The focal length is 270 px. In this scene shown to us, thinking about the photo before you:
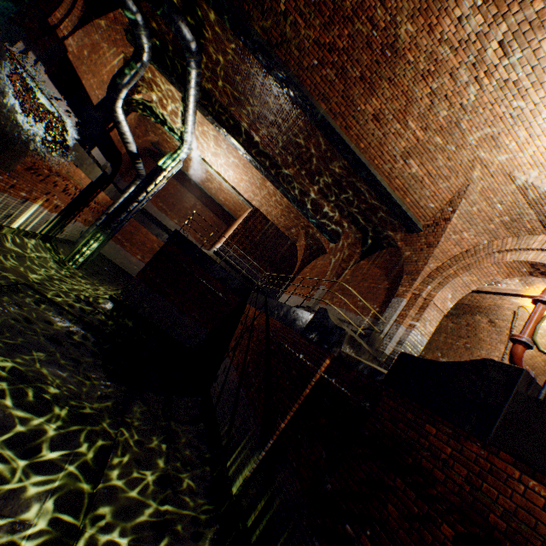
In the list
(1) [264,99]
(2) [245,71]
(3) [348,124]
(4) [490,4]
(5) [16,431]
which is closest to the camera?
(4) [490,4]

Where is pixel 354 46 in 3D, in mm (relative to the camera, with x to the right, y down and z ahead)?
(1781, -4952, 5969)

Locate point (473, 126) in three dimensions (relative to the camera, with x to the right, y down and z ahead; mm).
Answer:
(4228, -3092, 5770)

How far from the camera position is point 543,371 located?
33.3ft

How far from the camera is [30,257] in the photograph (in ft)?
37.7

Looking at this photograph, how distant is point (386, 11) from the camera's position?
16.8 ft

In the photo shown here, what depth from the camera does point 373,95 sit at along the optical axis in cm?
654

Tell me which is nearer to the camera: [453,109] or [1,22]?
[453,109]

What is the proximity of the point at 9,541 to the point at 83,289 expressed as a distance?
36.8 feet

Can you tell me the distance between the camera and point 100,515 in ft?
14.1

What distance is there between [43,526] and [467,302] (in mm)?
13206

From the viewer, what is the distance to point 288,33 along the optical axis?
6504 mm

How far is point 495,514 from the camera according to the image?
106 inches

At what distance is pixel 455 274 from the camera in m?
8.05

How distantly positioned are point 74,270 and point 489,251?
18.5 metres

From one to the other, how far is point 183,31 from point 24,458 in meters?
11.1

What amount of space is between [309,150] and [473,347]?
1031cm

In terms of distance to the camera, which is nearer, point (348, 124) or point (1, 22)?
point (348, 124)

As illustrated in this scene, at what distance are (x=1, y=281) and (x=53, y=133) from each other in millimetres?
5106

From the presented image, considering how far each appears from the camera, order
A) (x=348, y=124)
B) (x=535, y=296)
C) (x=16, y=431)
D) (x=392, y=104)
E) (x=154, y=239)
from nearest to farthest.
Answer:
(x=16, y=431), (x=535, y=296), (x=392, y=104), (x=348, y=124), (x=154, y=239)

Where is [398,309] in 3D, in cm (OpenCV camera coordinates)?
(396, 114, 860)

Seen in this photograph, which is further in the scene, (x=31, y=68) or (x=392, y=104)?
(x=31, y=68)

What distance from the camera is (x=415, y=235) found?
9.07 meters
